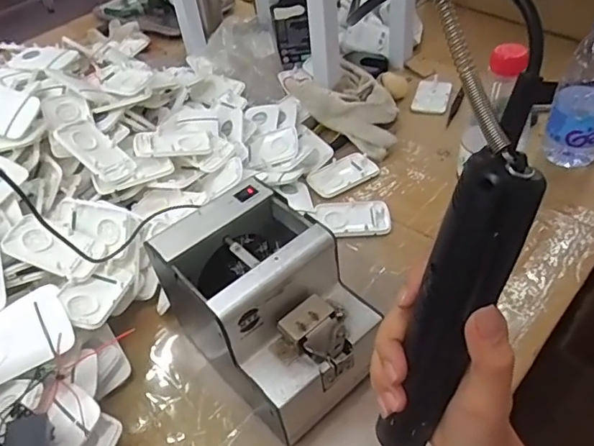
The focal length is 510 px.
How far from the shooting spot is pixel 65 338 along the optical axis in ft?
1.551

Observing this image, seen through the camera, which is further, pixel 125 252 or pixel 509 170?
pixel 125 252

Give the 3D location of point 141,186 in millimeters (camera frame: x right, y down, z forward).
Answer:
(-199, -46, 649)

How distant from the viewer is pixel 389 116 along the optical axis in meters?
0.753

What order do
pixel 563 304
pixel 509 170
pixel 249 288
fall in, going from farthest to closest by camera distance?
pixel 563 304, pixel 249 288, pixel 509 170

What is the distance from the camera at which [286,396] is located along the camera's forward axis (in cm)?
40.7

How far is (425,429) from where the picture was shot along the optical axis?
305mm

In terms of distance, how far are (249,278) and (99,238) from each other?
0.791ft

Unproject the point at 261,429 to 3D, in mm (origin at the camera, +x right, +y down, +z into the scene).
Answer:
(-33, 193, 476)

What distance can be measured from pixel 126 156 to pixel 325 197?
0.869 ft

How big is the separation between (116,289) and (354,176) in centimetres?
34.8

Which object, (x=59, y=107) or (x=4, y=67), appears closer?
(x=59, y=107)

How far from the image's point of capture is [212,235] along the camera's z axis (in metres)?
0.463

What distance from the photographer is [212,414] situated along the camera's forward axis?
0.486 meters

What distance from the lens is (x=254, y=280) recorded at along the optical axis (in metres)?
0.415

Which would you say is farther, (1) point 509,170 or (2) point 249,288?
(2) point 249,288

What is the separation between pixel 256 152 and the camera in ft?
2.482

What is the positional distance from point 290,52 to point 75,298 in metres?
0.592

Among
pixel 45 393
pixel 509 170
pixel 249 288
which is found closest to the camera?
pixel 509 170

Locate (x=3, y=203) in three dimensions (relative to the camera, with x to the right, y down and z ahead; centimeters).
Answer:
(-32.5, -2.2, 56.4)

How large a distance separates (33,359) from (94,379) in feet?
0.188

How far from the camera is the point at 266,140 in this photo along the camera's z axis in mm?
763

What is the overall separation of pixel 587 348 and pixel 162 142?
3.560 feet
